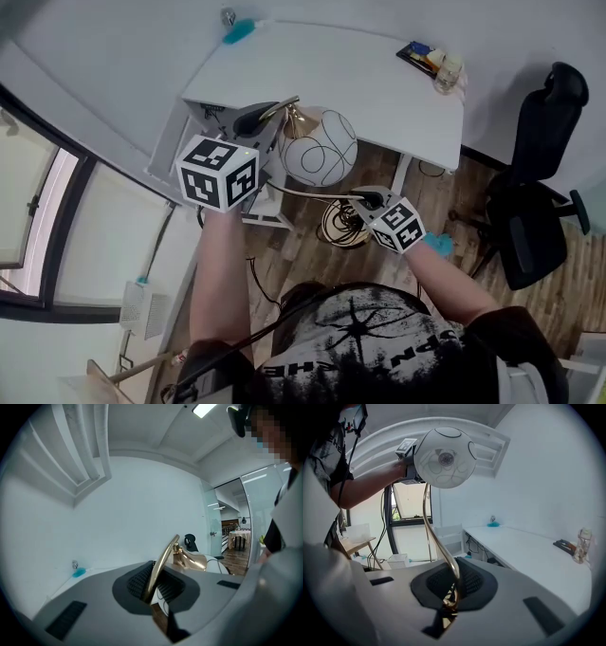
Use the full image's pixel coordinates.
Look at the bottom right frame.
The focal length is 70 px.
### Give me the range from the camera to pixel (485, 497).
102.7cm

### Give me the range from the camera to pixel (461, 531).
95.3cm

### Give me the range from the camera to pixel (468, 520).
104.6cm

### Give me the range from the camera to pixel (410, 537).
118.5cm

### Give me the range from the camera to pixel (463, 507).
100.5cm

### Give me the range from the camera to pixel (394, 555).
106.5cm

